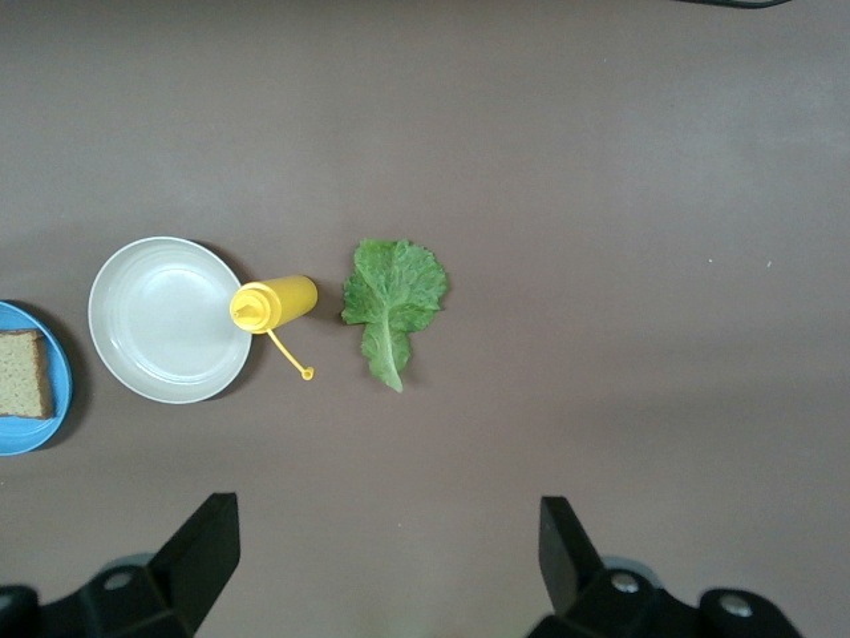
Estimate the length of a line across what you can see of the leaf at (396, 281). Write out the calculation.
Real span: about 13.7 cm
Edge pixels: (363, 352), (414, 244)
Apparent span = sqrt((414 - 363)^2 + (352 - 244)^2) = 119 px
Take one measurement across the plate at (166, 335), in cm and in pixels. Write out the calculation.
Real span: about 19.7 cm
Edge pixels: (151, 238), (184, 403)
Apparent span = sqrt((184 - 151)^2 + (403 - 238)^2) = 168 px
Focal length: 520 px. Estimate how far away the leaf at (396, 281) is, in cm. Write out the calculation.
Distance from the camera = focal length * real span / apparent span = 520 * 13.7 / 119 = 59.9 cm
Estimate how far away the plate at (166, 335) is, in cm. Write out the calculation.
Distance from the camera = focal length * real span / apparent span = 520 * 19.7 / 168 = 61.0 cm
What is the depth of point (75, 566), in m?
0.688
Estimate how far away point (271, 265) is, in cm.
60.5
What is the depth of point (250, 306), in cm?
45.7
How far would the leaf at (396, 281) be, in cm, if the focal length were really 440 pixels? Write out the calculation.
Distance from the camera = focal length * real span / apparent span = 440 * 13.7 / 119 = 50.7 cm
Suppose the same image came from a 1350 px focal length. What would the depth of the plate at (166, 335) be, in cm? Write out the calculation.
Distance from the camera = focal length * real span / apparent span = 1350 * 19.7 / 168 = 158.3 cm
